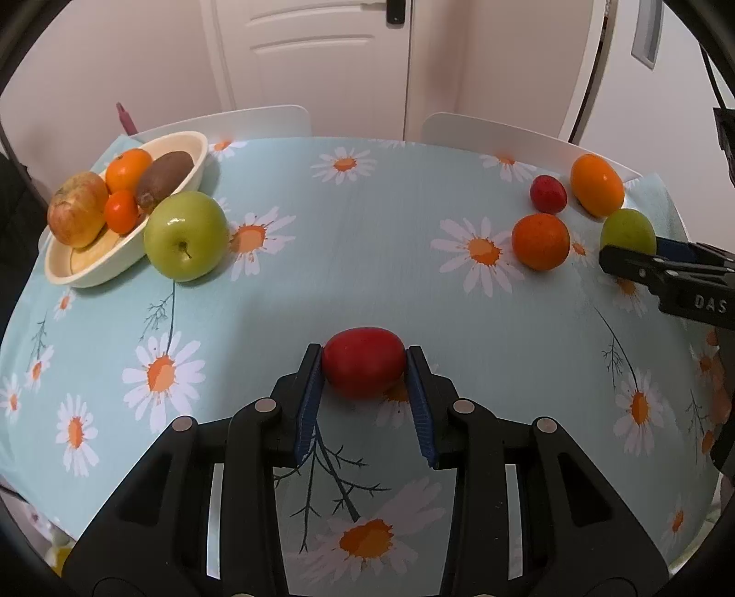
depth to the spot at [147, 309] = 141 mm.
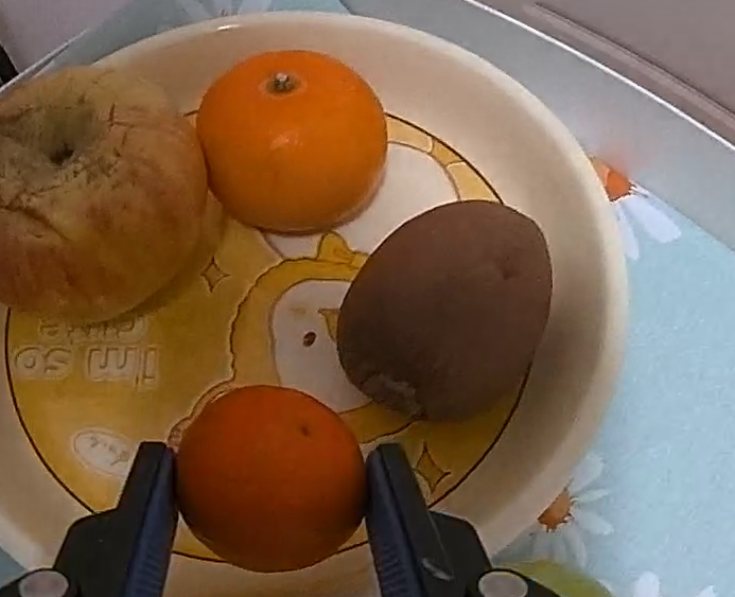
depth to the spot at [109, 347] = 180 mm.
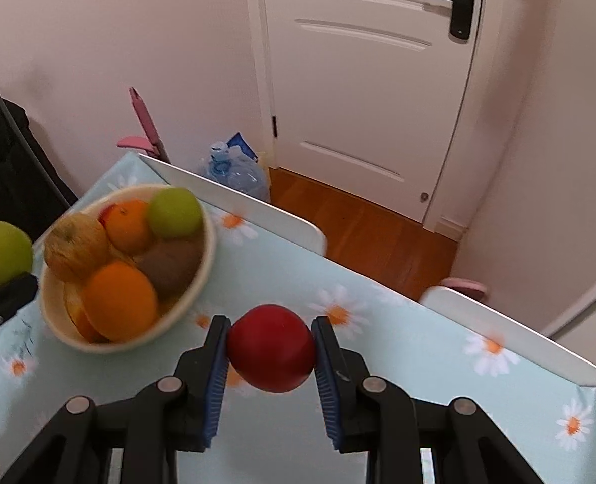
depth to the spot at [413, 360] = 230 mm.
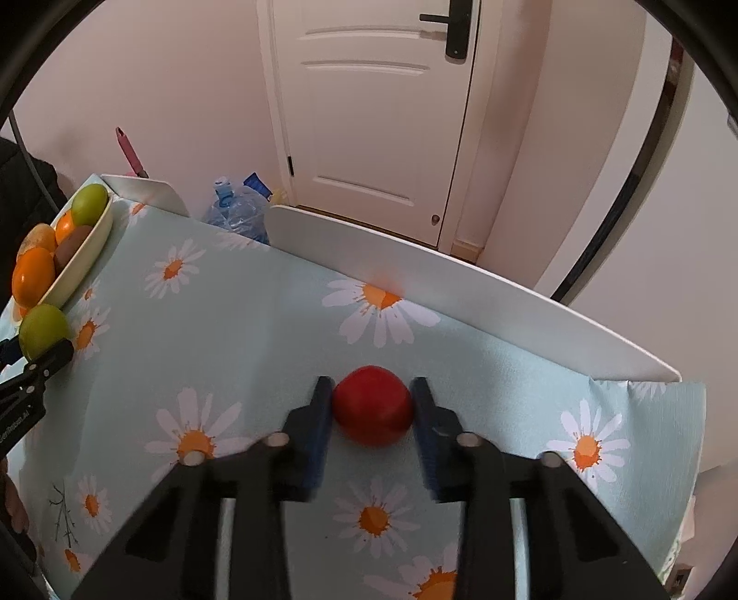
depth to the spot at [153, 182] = 182 mm.
